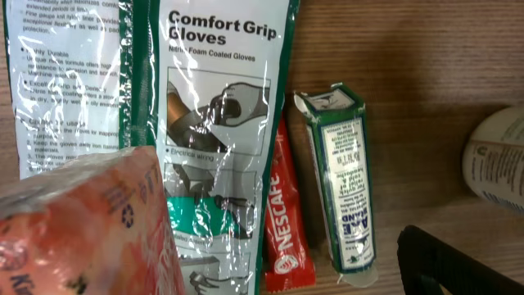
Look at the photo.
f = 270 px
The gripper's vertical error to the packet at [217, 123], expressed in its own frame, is 1.0 in up.
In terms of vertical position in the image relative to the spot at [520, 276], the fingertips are further up.
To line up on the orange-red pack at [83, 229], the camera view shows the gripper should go up.
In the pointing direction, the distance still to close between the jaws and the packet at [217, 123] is 2.1 in.
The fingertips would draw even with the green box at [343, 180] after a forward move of 1.8 in.
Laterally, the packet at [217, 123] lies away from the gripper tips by 0.9 in left.
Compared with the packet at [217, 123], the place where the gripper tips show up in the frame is lower.
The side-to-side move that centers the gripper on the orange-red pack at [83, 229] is 1.3 in left.
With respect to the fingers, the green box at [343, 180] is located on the right.
